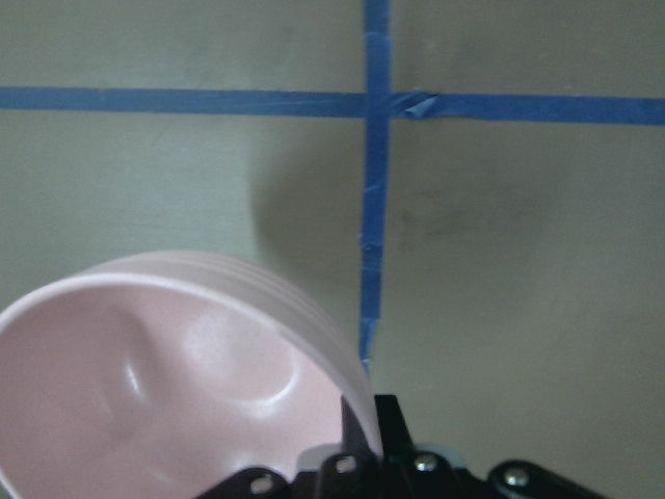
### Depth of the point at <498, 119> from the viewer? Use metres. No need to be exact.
0.19 metres or so.

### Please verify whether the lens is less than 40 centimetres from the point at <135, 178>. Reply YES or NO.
YES

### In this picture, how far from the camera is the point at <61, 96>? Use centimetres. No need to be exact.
Approximately 21 centimetres.

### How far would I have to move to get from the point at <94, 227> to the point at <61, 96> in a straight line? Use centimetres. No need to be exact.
Roughly 6 centimetres.

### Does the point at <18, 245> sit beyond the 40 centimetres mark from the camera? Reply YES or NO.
NO

